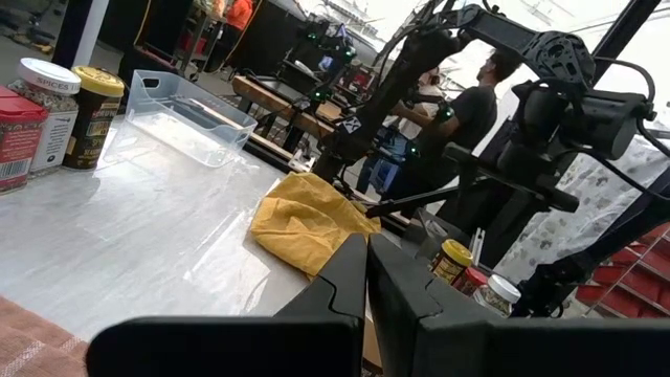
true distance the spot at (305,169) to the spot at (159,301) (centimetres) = 52.8
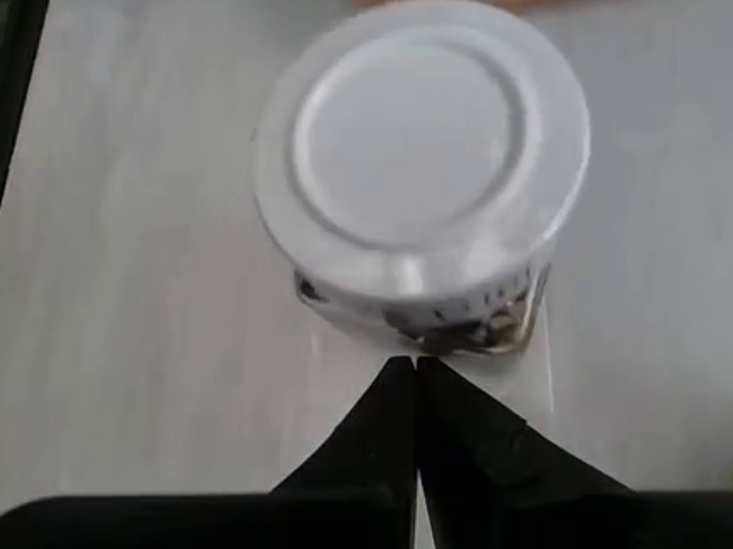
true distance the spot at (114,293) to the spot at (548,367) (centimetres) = 15.5
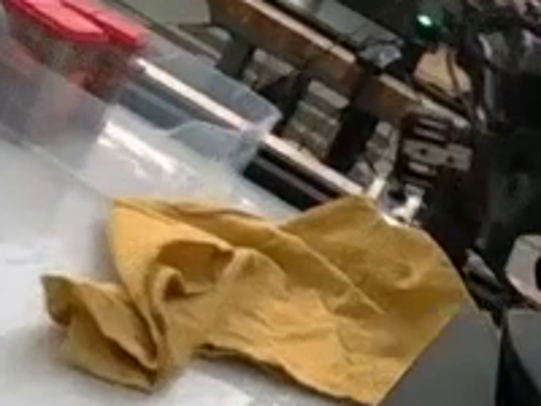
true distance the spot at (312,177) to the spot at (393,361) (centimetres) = 29.8
